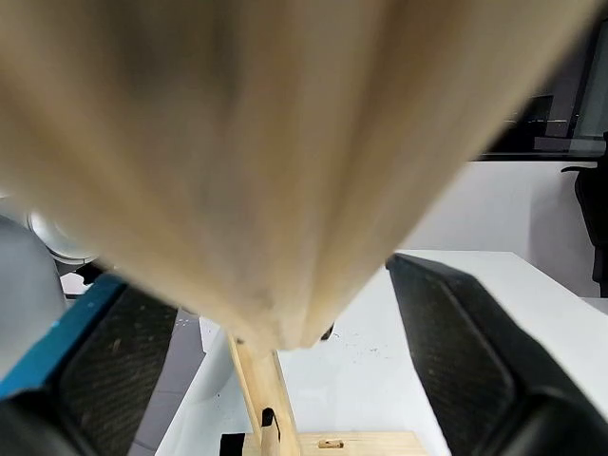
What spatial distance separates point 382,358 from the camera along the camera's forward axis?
0.467 meters

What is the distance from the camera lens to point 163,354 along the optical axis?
82 millimetres

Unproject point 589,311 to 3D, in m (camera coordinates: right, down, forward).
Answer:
(0.573, 0.132, 0.564)

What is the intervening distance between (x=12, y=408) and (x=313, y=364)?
45.6 cm

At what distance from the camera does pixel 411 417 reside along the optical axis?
0.371 m

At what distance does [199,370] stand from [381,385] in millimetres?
277

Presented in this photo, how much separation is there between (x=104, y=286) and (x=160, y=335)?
21 millimetres

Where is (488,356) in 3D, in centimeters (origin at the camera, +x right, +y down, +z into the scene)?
(3.7, 2.2, 5.6)

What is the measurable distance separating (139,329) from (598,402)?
1.878 feet

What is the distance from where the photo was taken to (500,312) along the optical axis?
0.062m

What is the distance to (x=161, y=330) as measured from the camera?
0.259 feet

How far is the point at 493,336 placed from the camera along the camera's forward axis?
0.188ft

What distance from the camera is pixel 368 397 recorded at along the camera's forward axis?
401 mm

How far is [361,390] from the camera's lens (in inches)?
16.19

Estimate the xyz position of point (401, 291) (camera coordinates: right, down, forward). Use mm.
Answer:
(31, 14, 87)

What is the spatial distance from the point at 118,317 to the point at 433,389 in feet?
0.243

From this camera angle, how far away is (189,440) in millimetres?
354
